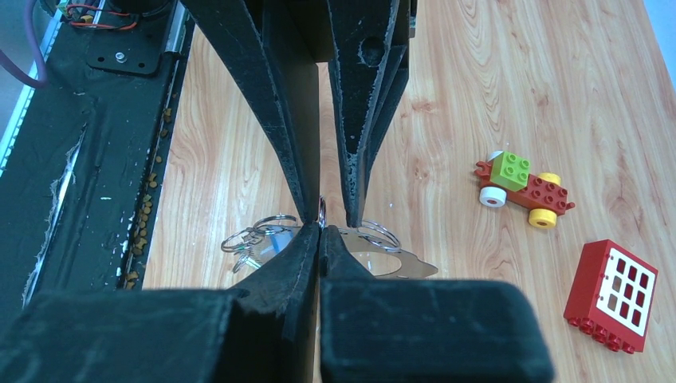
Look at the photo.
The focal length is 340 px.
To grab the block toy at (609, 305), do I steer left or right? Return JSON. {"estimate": "right"}
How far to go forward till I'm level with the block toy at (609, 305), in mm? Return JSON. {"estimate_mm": 51}
